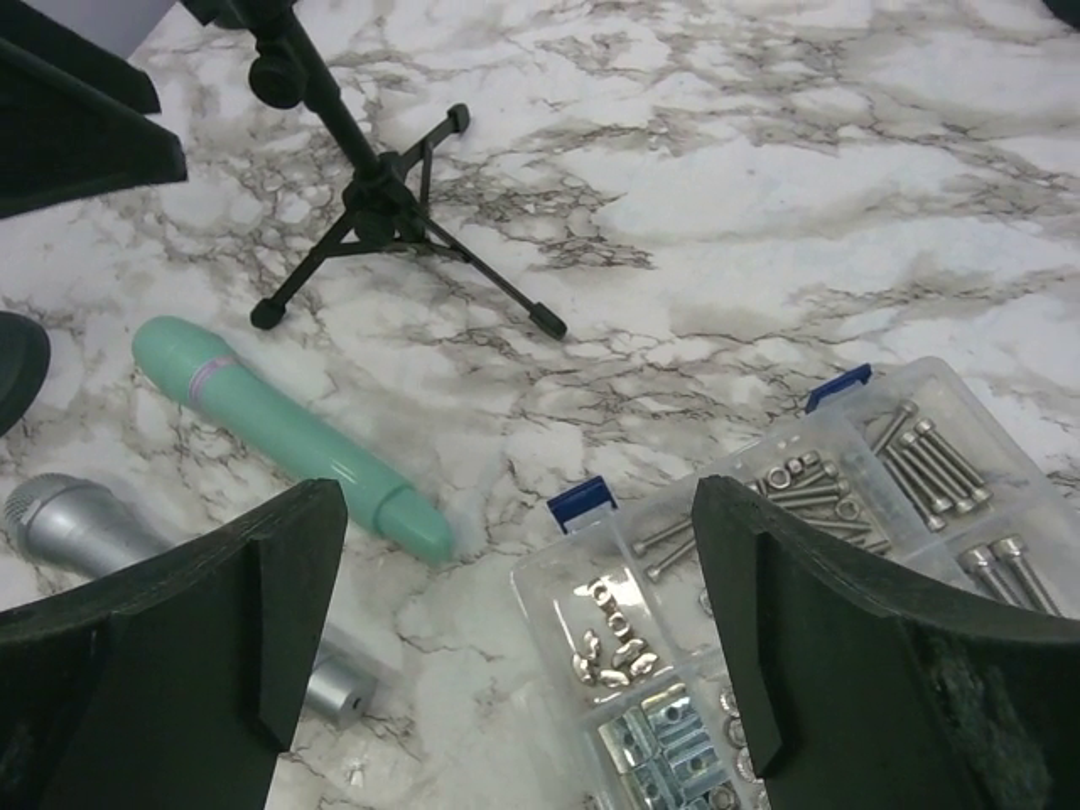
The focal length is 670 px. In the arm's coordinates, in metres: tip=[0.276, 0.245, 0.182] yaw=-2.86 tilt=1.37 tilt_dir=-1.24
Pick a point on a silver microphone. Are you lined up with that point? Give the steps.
Silver microphone: at (64, 522)
Spot straight below the gripper: (622, 625)
Error right in the picture ≈ -0.280 m
Error up in the picture ≈ 0.058 m
Picture right, in the arm's axes = (cos(yaw), sin(yaw)) = (cos(-2.86), sin(-2.86)) = (-0.961, -0.278)
Picture up, in the arm's axes = (-sin(yaw), cos(yaw)) = (0.278, -0.961)
Move = error right · picture right + error up · picture up = -0.280 · (-0.961, -0.278) + 0.058 · (0.278, -0.961) = (0.285, 0.022) m
New position = tip + move = (0.276, 0.245) + (0.285, 0.022) = (0.561, 0.267) m
Distance to move = √(0.285² + 0.022²) = 0.286 m
Lined up (within 0.02 m)? 0.286 ≥ 0.02, so no
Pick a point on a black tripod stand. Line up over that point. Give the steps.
Black tripod stand: at (388, 220)
Spot straight below the gripper: (622, 625)
Error right in the picture ≈ -0.103 m
Error up in the picture ≈ 0.203 m
Picture right, in the arm's axes = (cos(yaw), sin(yaw)) = (cos(-2.86), sin(-2.86)) = (-0.961, -0.278)
Picture up, in the arm's axes = (-sin(yaw), cos(yaw)) = (0.278, -0.961)
Move = error right · picture right + error up · picture up = -0.103 · (-0.961, -0.278) + 0.203 · (0.278, -0.961) = (0.155, -0.166) m
New position = tip + move = (0.276, 0.245) + (0.155, -0.166) = (0.431, 0.079) m
Distance to move = √(0.155² + (-0.166)²) = 0.227 m
Already lined up (within 0.02 m)? 0.227 ≥ 0.02, so no
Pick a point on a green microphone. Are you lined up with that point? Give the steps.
Green microphone: at (189, 361)
Spot straight below the gripper: (622, 625)
Error right in the picture ≈ -0.226 m
Error up in the picture ≈ 0.144 m
Picture right, in the arm's axes = (cos(yaw), sin(yaw)) = (cos(-2.86), sin(-2.86)) = (-0.961, -0.278)
Picture up, in the arm's axes = (-sin(yaw), cos(yaw)) = (0.278, -0.961)
Move = error right · picture right + error up · picture up = -0.226 · (-0.961, -0.278) + 0.144 · (0.278, -0.961) = (0.257, -0.076) m
New position = tip + move = (0.276, 0.245) + (0.257, -0.076) = (0.533, 0.169) m
Distance to move = √(0.257² + (-0.076)²) = 0.268 m
Lined up (within 0.02 m)? 0.268 ≥ 0.02, so no
